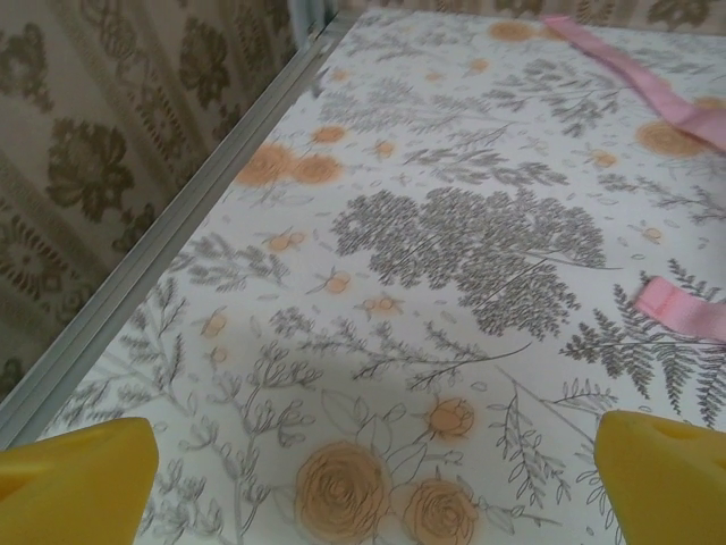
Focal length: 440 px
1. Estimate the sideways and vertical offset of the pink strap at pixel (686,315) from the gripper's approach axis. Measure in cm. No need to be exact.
right 16; down 4
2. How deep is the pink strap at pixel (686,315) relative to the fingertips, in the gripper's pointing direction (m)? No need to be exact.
0.12
